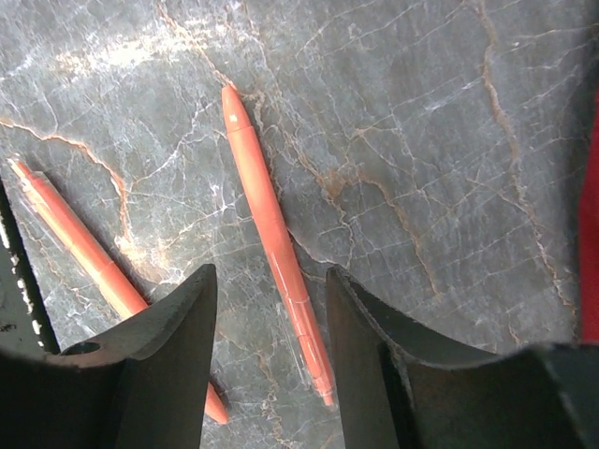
> Tell me the distance from the viewpoint to the spot at (178, 309). [mm]
~97 millimetres
> Compute the norm of the vector from the spot at (391, 273) to the orange pen @ (272, 234). [mm]
~55 millimetres
> Looking at this photo, what's the depth of the orange pen @ (272, 234) (mm)?
~167 millimetres
> From the camera's point of view, which is nearer: the spot at (382, 137) or the spot at (432, 334)?
The spot at (432, 334)
> Distance from camera to the spot at (391, 273) minus distance to the spot at (234, 105): what is it (mm)?
~24 millimetres
> In this picture, how far from the camera is the spot at (243, 351) (mm)?
~184 millimetres
